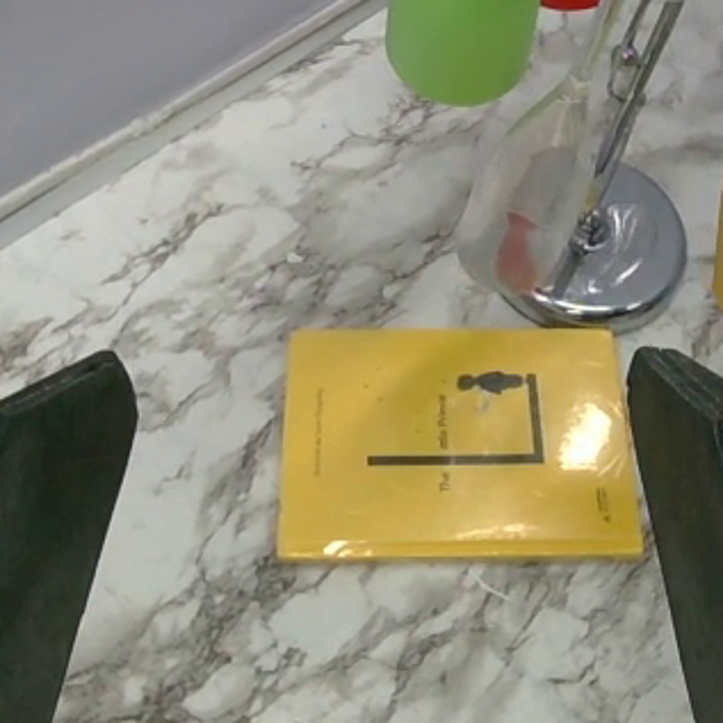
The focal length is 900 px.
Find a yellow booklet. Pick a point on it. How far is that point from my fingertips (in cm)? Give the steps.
Where the fingertips would meet: pixel (380, 369), depth: about 14.9 cm
Yellow booklet: pixel (432, 441), depth: about 55.6 cm
Forward = object depth - fingertip depth = 55.6 - 14.9 = 40.7 cm
Right of the fingertips: about 1.3 cm
Down from the fingertips: about 9.5 cm
Distance = sqrt(forward^2 + right^2 + down^2) = sqrt(40.7^2 + 1.3^2 + 9.5^2) = 41.8 cm
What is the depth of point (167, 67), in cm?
69.7
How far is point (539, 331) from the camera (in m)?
0.599
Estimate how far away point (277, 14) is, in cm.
74.5
